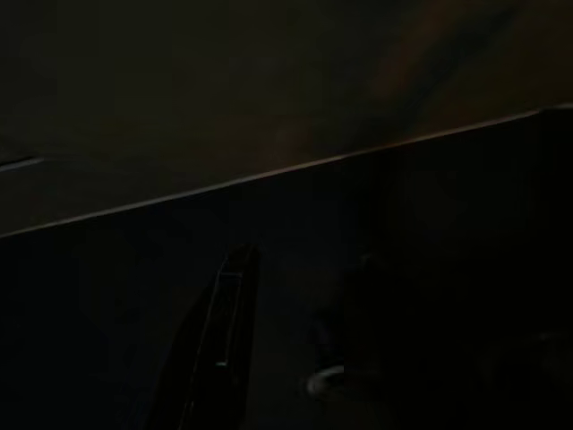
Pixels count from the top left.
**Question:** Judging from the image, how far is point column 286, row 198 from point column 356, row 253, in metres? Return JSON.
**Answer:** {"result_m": 0.171}

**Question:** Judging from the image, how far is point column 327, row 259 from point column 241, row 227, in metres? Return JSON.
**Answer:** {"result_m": 0.175}

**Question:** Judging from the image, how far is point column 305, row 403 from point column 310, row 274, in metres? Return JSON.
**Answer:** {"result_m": 0.224}

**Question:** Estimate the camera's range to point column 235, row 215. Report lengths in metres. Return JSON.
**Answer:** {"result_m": 0.704}

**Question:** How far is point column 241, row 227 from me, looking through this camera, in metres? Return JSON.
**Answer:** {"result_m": 0.700}

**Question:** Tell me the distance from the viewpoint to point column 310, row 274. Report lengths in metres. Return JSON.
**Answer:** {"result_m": 0.679}

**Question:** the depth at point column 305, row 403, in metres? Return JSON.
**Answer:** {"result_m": 0.629}

